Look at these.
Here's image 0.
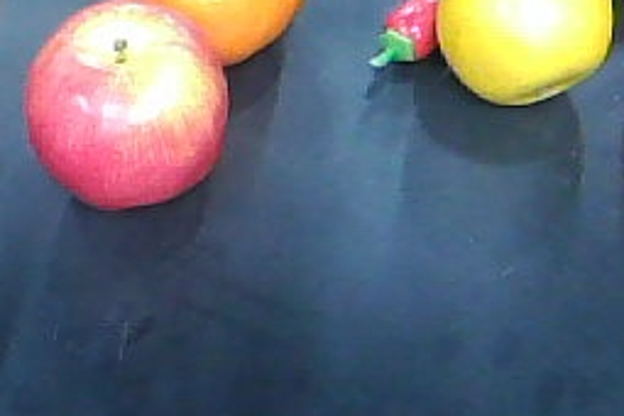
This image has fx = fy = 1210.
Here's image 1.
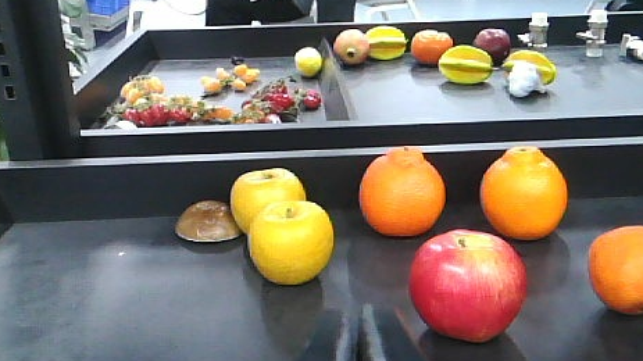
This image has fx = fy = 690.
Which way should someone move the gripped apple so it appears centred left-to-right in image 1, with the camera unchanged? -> left
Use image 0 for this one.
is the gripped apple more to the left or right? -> left
